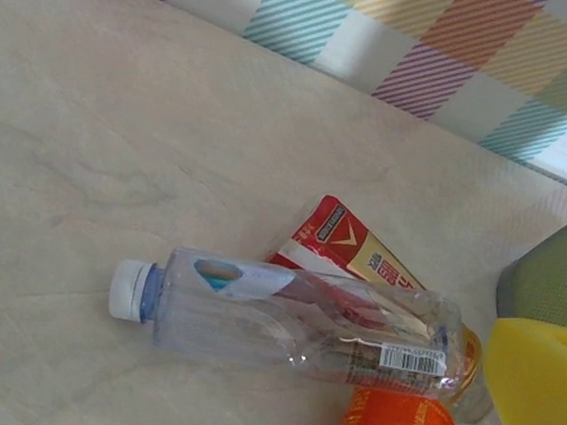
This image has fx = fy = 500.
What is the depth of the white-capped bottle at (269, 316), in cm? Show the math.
Physical size ≈ 18.2 cm
Edge pixels: (110, 288), (463, 351)
Size in pixels = √((463 − 110)² + (351 − 288)²) = 359 px
Distance = focal length × physical size ÷ size in pixels = 500 × 18.2 ÷ 359 = 25.3 cm
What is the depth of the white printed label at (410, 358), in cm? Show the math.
Physical size ≈ 3.1 cm
Edge pixels: (381, 353), (445, 364)
Size in pixels = √((445 − 381)² + (364 − 353)²) = 65 px
Distance = focal length × physical size ÷ size in pixels = 500 × 3.1 ÷ 65 = 23.8 cm
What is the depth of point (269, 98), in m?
0.478
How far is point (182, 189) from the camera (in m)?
0.360
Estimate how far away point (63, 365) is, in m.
0.251
